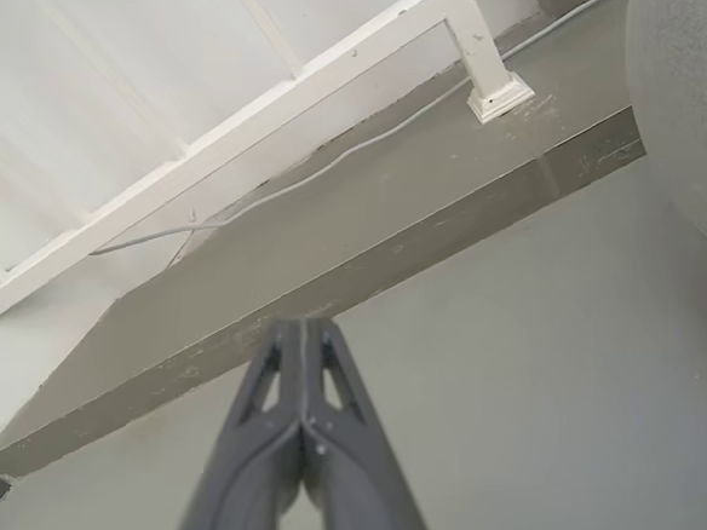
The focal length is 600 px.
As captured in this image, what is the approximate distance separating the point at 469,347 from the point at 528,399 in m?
0.097

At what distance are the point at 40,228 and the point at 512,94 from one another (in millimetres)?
765

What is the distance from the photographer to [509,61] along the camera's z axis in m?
0.880

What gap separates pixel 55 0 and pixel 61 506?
2.347 ft

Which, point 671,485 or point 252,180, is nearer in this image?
point 671,485

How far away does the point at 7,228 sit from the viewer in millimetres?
921

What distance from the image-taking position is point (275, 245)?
887mm

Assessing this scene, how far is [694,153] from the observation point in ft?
1.385

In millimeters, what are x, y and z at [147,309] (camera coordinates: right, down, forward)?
(-348, 75, 966)

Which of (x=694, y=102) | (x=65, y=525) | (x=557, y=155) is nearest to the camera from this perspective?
(x=694, y=102)

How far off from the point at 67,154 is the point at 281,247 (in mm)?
434

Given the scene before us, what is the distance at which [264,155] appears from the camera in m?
1.055

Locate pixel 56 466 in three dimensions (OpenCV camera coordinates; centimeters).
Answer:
(-49.7, 33.9, 92.9)

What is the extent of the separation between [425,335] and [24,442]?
0.684 metres

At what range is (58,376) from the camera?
3.185 feet

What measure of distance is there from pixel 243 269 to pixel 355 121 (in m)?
0.339

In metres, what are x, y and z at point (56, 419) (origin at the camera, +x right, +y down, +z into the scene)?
(-0.472, 0.246, 0.885)

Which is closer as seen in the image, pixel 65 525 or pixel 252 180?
pixel 65 525

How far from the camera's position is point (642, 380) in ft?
1.798

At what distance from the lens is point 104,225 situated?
2.725 feet

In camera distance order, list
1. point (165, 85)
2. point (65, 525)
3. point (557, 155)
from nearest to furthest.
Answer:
1. point (557, 155)
2. point (65, 525)
3. point (165, 85)

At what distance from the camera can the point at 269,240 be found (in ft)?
2.966
